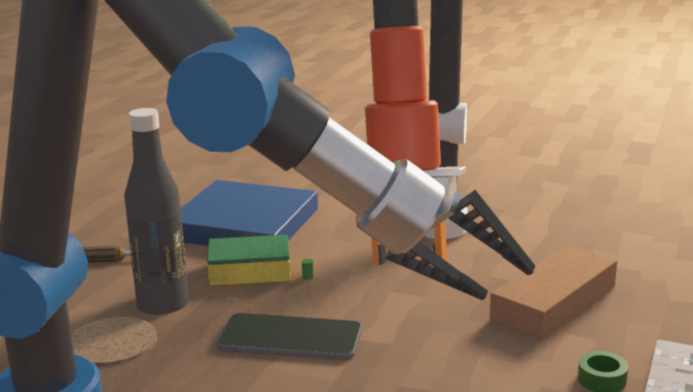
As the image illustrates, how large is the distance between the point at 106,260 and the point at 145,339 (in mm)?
214

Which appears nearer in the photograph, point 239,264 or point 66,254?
point 66,254

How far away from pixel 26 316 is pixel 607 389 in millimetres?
547

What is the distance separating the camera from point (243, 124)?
71.2 cm

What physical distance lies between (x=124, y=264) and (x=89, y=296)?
89 millimetres

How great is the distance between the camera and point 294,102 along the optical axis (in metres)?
0.73

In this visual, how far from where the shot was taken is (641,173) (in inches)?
58.83

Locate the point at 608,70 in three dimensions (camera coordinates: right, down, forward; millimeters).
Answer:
(545, -261, 2041)

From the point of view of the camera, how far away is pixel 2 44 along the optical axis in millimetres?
2356

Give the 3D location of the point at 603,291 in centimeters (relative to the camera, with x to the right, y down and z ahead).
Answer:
(29.7, 11.0, 113.5)

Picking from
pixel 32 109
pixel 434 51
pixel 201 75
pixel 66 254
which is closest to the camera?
pixel 201 75

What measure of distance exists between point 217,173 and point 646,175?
0.66 metres

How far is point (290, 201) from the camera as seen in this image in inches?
52.87

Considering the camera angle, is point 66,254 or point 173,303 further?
point 173,303

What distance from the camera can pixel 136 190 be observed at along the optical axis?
1064 mm

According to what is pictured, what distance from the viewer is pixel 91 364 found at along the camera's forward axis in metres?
0.95

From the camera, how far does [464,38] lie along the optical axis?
2.33 m

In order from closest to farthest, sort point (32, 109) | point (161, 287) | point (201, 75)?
point (201, 75) < point (32, 109) < point (161, 287)

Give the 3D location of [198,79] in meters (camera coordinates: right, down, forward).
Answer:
(-0.106, -0.084, 0.705)

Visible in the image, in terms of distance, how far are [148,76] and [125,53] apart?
221 mm

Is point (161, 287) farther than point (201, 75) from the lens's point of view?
Yes

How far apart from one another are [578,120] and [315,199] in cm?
60.1

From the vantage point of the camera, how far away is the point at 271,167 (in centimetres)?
154.9
